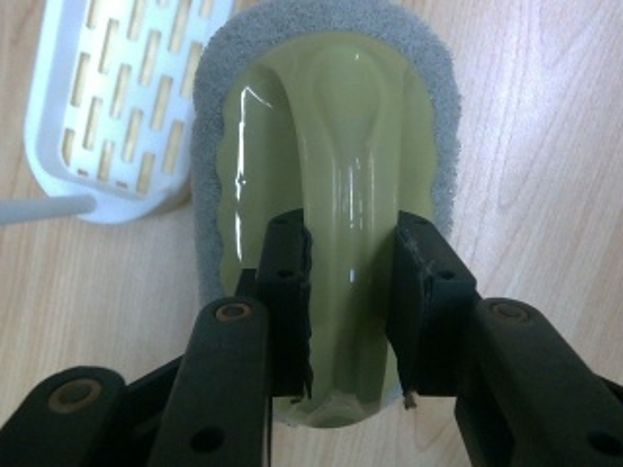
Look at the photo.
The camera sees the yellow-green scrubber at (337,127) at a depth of 9 cm.
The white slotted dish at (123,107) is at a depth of 17 cm.
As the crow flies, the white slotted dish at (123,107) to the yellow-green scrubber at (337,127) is 12 cm.
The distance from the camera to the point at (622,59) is 17 cm.
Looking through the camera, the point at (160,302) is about 20 cm away.
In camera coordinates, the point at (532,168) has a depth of 18 cm.
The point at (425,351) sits 8 cm from the camera.
